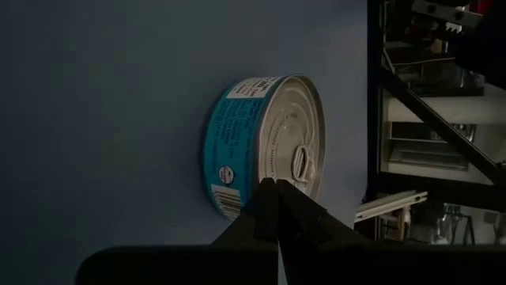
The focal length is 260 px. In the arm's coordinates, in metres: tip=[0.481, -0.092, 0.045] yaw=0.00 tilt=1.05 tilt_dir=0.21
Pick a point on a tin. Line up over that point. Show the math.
Tin: at (265, 142)
Going straight down, the gripper lands at: (233, 181)
Offset right in the image ≈ 0.006 m
Offset up in the image ≈ 0.019 m
Image right, in the arm's axes = (cos(yaw), sin(yaw)) = (cos(0.00), sin(0.00)) = (1.000, 0.000)
Image up, in the arm's axes = (-sin(yaw), cos(yaw)) = (0.000, 1.000)
Move = offset right * image right + offset up * image up = 0.006 * (1.000, 0.000) + 0.019 * (0.000, 1.000) = (0.006, 0.019) m
Target = tip + move = (0.481, -0.092) + (0.006, 0.019) = (0.487, -0.073) m
Length of the move = sqrt(0.006^2 + 0.019^2) = 0.01992 m
Lined up before the move (within 0.02 m)? 0.01992 < 0.02, so yes
